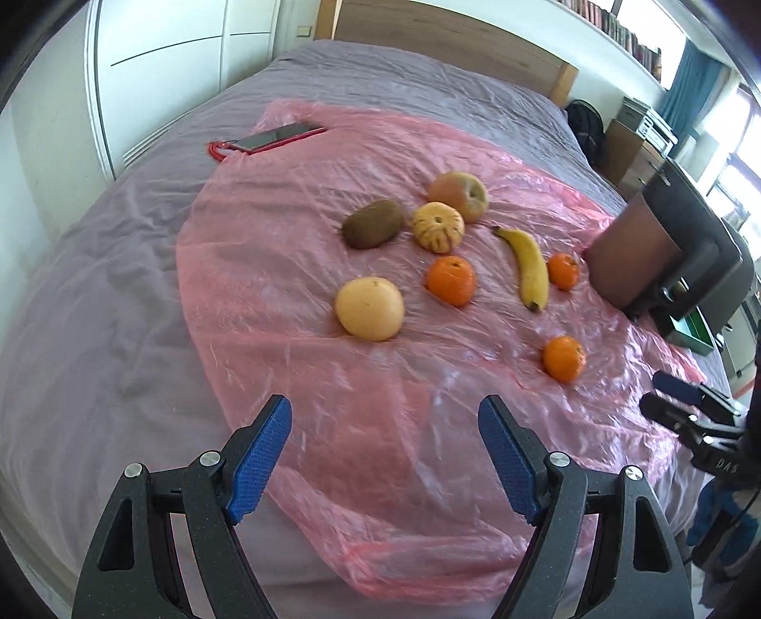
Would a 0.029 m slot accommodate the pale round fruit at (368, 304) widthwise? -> No.
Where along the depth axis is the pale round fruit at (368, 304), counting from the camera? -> 21.0 cm.
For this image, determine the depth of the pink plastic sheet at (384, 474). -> 15.9 cm.
